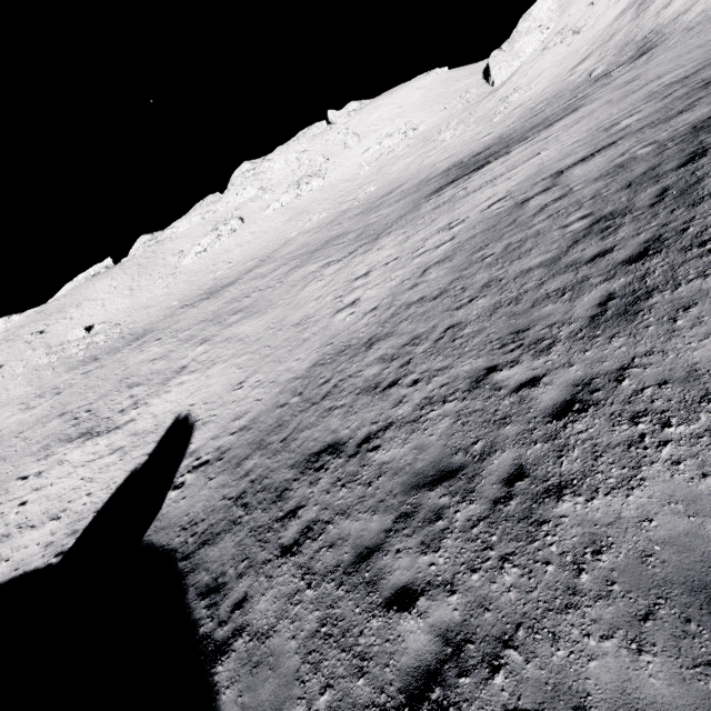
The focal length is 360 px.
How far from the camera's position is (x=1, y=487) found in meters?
23.5

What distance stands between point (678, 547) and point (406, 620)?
3.20m

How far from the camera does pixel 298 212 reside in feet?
183

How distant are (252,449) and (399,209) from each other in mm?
24425

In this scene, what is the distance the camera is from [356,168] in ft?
187

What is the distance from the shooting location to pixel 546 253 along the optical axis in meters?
10.0

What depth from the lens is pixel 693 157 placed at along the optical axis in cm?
900

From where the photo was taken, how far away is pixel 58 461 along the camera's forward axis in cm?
2341

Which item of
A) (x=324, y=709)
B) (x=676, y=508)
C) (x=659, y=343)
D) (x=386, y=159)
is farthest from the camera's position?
(x=386, y=159)

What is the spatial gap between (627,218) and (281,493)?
1121 cm

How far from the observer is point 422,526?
225 inches

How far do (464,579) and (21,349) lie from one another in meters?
64.7

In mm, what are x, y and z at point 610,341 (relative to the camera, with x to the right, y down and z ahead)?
(4356, -237, 6074)

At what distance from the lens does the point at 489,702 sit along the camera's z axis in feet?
11.4

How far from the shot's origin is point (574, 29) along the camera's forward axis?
43125 millimetres

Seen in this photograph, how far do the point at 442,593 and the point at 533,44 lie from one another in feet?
222

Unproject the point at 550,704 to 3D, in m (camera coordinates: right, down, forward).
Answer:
(1.74, 3.13, 3.18)

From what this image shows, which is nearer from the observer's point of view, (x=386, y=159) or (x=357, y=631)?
(x=357, y=631)

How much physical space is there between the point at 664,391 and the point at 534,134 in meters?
27.0

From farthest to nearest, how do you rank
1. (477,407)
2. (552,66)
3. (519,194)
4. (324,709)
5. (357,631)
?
(552,66), (519,194), (477,407), (357,631), (324,709)

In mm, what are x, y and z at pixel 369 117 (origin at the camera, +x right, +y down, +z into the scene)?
(2546, -43696, 65188)

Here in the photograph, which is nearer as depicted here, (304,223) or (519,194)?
(519,194)

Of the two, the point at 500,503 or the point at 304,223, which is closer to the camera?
the point at 500,503
